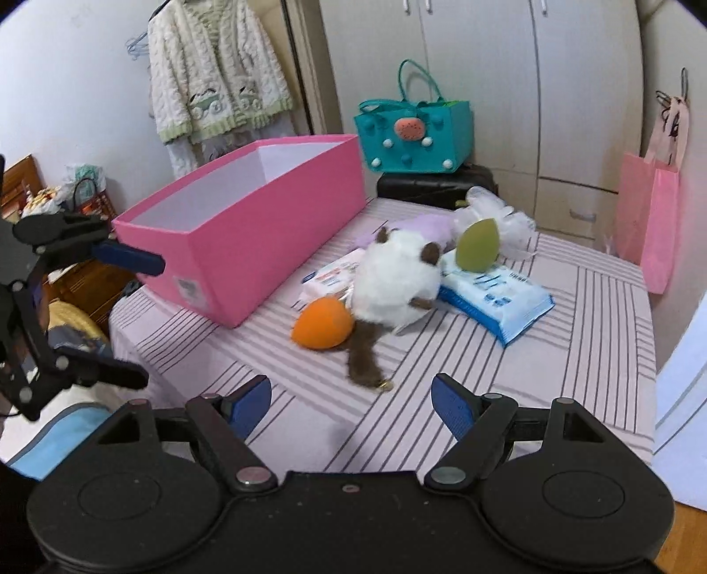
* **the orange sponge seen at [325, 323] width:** 43 mm
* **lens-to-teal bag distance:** 818 mm
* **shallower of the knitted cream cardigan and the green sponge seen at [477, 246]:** the green sponge
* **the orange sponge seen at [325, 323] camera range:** 256 mm
